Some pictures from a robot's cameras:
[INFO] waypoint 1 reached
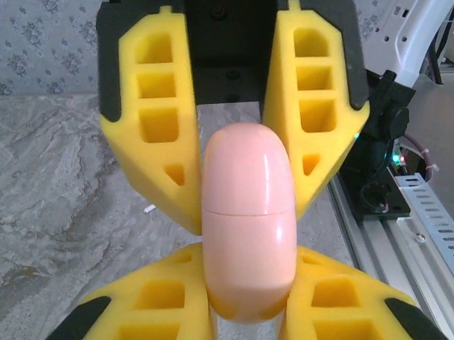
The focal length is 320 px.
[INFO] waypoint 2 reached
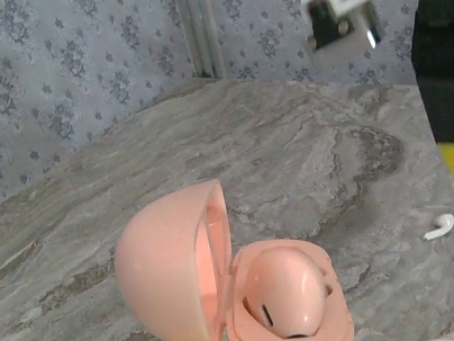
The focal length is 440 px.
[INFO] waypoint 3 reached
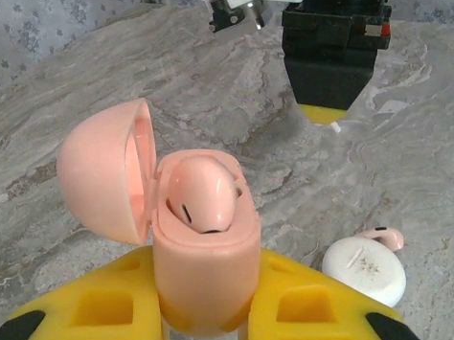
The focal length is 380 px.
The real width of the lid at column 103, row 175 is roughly 2.1 centimeters.
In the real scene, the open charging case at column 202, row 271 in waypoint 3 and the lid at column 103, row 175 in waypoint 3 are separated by 2.4 centimeters, point to point.
